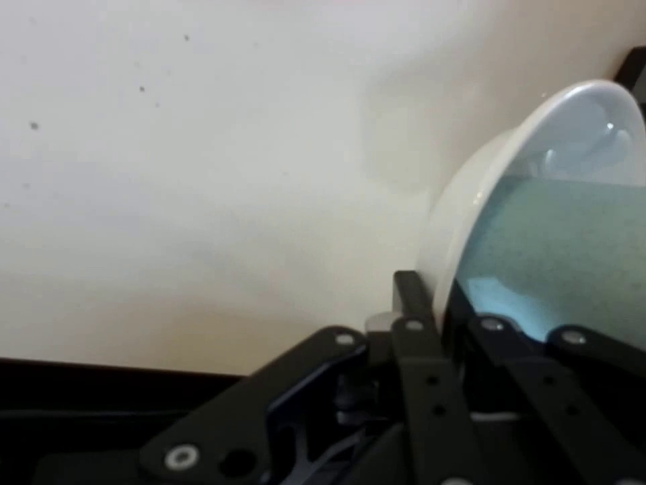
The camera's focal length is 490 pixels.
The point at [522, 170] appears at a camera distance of 202 millimeters.
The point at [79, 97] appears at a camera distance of 124 millimeters.
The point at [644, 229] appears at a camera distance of 142 millimeters.
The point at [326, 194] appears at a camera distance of 177 millimeters.
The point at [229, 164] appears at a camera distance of 152 millimeters.
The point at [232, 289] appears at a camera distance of 164 millimeters.
